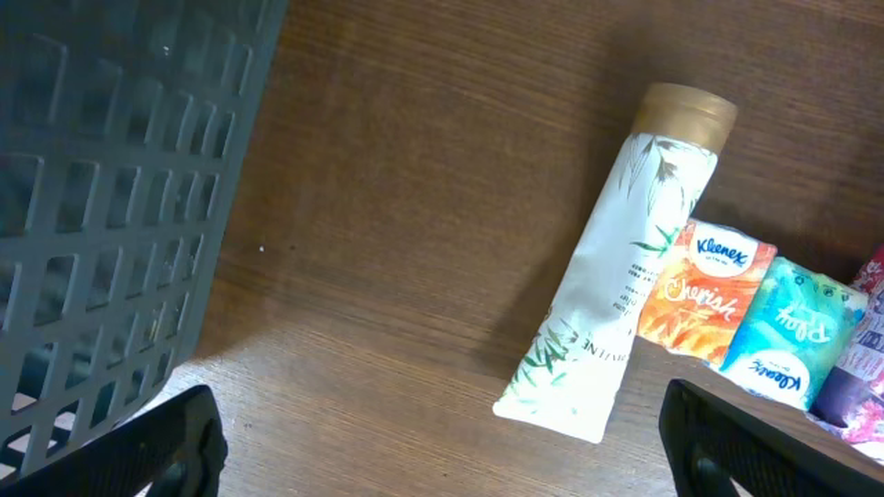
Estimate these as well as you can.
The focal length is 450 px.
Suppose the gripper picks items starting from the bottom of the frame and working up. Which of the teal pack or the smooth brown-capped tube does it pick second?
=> The smooth brown-capped tube
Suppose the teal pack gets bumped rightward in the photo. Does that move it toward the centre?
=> No
